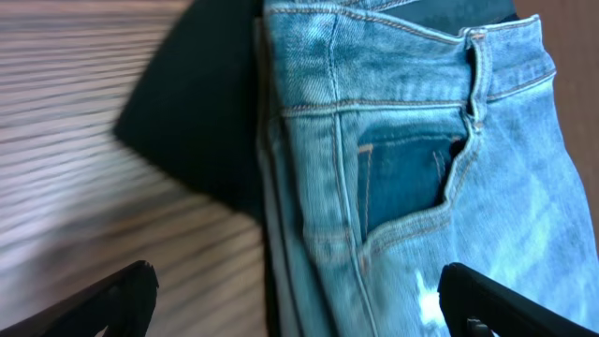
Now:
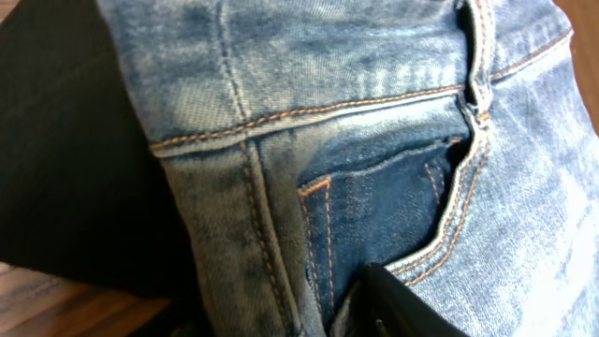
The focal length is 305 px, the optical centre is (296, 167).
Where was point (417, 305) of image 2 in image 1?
on the gripper
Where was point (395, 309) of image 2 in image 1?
on the gripper
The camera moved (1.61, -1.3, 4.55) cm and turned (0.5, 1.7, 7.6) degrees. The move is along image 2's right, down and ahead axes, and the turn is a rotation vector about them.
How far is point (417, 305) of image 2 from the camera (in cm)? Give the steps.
Match in image 1: it moves with the camera, so can't triangulate
Depth by eye ≈ 6.4 cm
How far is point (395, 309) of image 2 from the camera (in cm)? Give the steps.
Match in image 1: it moves with the camera, so can't triangulate
Depth by eye ≈ 6.5 cm
